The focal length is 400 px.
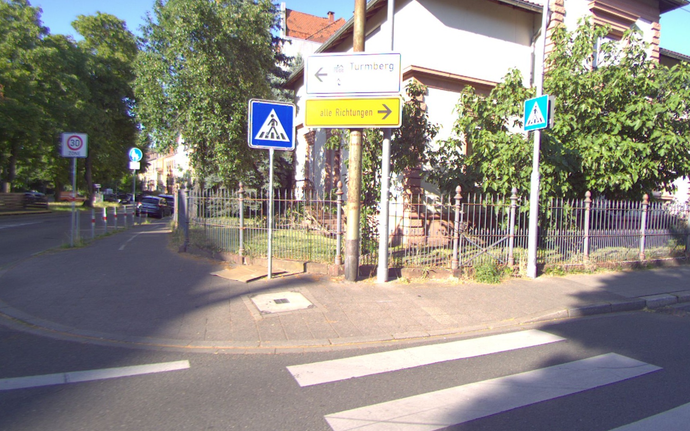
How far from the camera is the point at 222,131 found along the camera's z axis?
12.7 meters

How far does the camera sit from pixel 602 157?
30.5 feet

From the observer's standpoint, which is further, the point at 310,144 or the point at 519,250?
the point at 310,144

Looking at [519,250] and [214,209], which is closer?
[519,250]

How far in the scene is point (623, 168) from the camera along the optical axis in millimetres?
9294

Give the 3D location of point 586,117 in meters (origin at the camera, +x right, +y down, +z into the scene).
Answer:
(6.09, -2.38, 9.91)

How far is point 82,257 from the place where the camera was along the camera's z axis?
898cm

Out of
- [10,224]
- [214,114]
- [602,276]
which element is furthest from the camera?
[10,224]

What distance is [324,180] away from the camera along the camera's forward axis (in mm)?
17300

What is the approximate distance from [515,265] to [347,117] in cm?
441

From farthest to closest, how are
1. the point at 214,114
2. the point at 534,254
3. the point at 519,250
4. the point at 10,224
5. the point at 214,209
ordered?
the point at 214,209 > the point at 10,224 > the point at 214,114 > the point at 519,250 > the point at 534,254

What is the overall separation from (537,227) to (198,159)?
10.6 m

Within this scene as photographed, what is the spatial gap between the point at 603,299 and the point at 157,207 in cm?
2770

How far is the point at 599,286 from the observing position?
7297mm

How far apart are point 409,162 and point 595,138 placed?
447 cm

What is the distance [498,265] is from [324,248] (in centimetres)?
391

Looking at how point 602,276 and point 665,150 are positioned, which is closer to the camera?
point 602,276

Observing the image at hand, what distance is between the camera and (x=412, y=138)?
8.24m

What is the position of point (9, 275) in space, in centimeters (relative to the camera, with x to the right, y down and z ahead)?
(-619, 105, 745)

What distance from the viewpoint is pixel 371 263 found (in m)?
7.36

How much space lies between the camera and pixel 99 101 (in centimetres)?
3518

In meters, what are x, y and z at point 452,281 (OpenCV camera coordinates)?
(1.97, 1.15, 7.25)

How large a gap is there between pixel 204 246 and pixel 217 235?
79.7 inches
